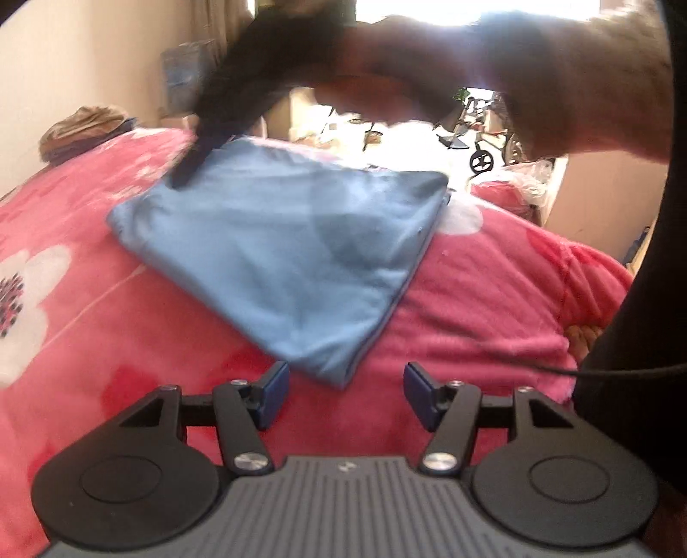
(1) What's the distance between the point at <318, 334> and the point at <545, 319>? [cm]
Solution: 17.5 cm
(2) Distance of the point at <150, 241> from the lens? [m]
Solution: 0.222 m
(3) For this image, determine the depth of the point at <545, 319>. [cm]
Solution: 21.5 cm
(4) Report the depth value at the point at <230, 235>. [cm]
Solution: 23.6 cm
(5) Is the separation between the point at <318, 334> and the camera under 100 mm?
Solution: nope
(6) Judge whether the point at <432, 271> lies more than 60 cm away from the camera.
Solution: nope
